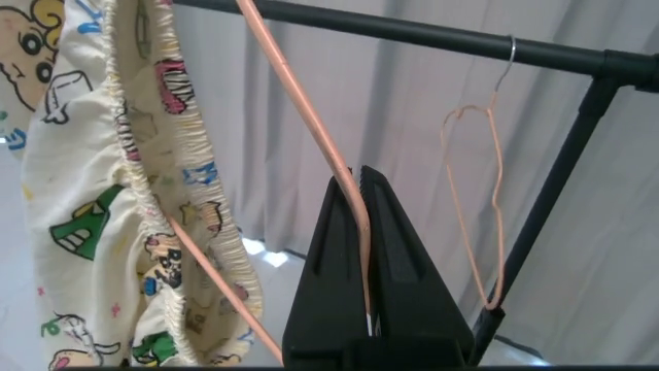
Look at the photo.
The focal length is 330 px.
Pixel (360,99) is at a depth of 105.9 cm.
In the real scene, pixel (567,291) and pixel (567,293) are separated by 0.9 cm, point to point.
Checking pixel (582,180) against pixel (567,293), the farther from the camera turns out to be pixel (567,293).
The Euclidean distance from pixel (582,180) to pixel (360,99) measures 65.8 cm.
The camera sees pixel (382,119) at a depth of 105.9 cm.
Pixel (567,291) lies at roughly 105.6 cm from the camera.
